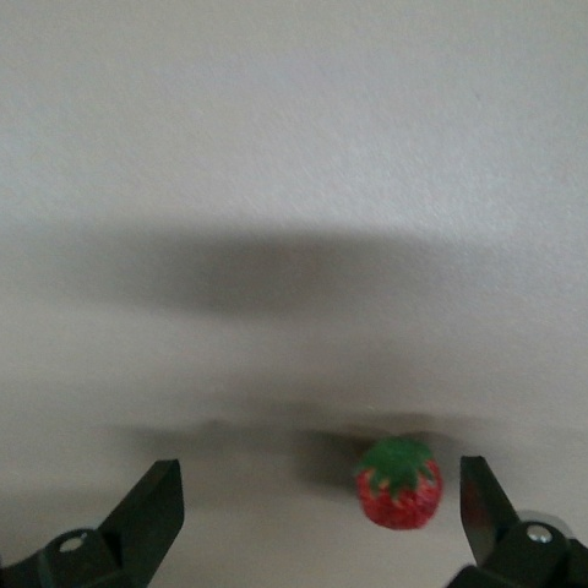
Is the small red strawberry positioned to the left or right of the gripper in this frame?
[1] left
[2] right
Answer:
2
